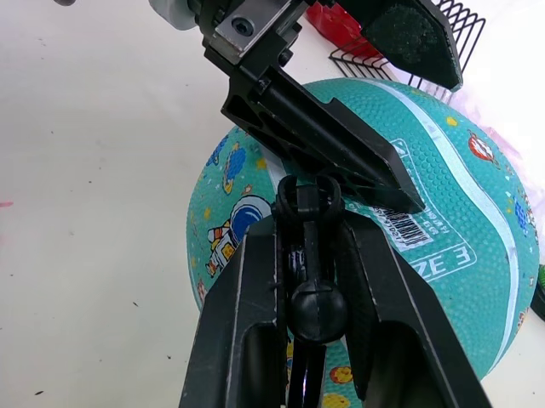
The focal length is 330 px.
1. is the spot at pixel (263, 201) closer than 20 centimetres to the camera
Yep
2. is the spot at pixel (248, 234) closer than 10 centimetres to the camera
Yep
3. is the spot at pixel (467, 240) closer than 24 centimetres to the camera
Yep
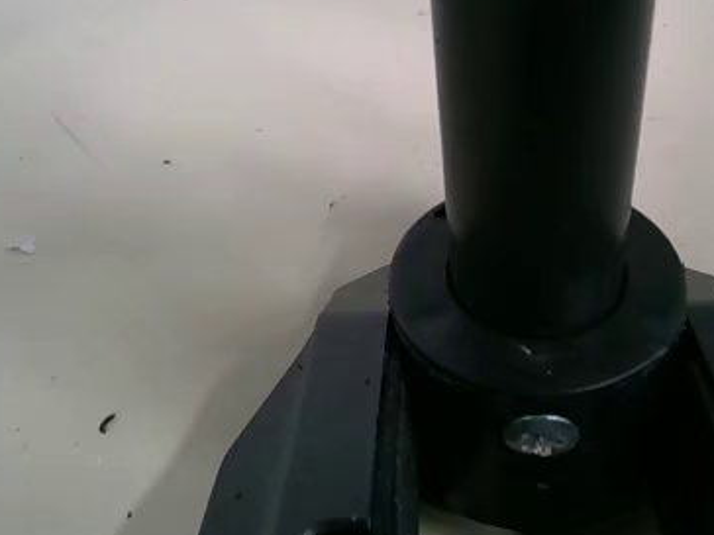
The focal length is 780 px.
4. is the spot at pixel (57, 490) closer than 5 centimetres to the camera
Nope
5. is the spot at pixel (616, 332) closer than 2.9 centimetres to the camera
Nope
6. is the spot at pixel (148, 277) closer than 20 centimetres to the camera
Yep
